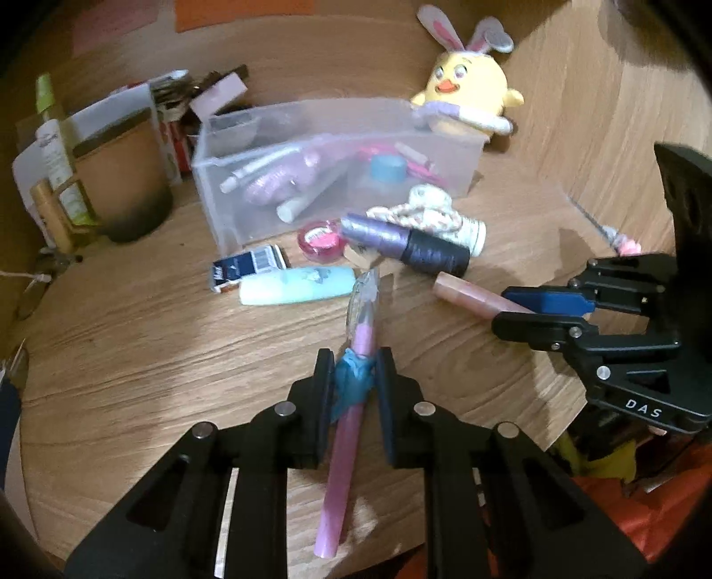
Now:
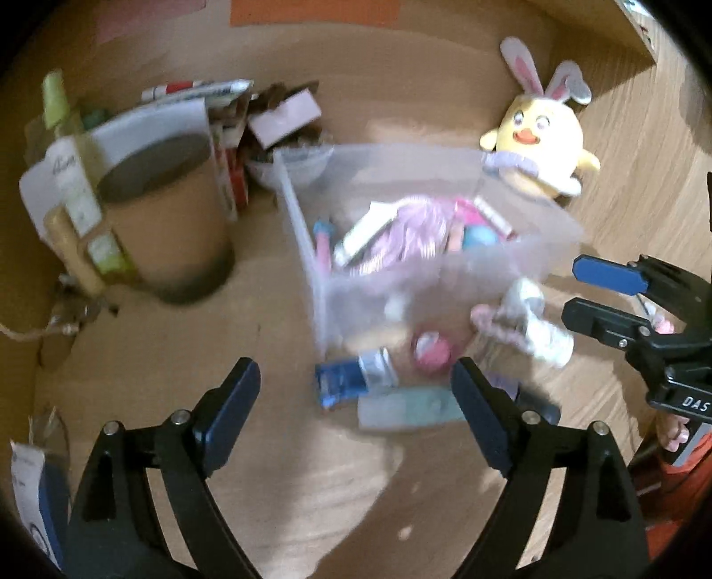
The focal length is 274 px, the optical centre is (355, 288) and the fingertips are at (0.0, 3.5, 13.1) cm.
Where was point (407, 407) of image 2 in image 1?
[283, 280]
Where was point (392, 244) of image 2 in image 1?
[287, 161]
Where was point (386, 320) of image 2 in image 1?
[282, 221]
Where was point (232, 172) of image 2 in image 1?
[175, 142]
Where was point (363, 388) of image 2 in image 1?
[253, 273]
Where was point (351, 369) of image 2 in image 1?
[243, 260]
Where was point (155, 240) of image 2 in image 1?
[108, 182]
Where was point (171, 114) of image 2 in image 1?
[125, 96]
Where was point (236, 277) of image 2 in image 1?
[172, 217]
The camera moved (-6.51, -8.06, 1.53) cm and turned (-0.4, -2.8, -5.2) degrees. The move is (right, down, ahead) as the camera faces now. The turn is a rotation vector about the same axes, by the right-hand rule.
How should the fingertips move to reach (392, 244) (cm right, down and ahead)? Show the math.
Match in image 1: (287, 161)
Lens distortion: too large to triangulate
Depth ~ 19.4 cm
Right of the camera = (x - centre x) * depth / focal length = (392 - 355) * 19.4 / 274 = 2.6 cm
Down from the camera = (y - centre y) * depth / focal length = (244 - 288) * 19.4 / 274 = -3.1 cm
From the fingertips = (right, down, depth) - fingertips = (2.6, -3.1, 19.4) - (0.0, 3.5, 13.1) = (2.6, -6.6, 6.3) cm
Between the fingers? no
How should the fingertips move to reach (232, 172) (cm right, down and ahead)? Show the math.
Match in image 1: (175, 142)
Lens distortion: too large to triangulate
Depth ~ 23.3 cm
Right of the camera ~ -12.2 cm
Down from the camera ~ -11.5 cm
From the fingertips = (right, down, depth) - fingertips = (-12.2, -11.5, 23.3) - (0.0, 3.5, 13.1) = (-12.2, -15.0, 10.2) cm
Between the fingers? no
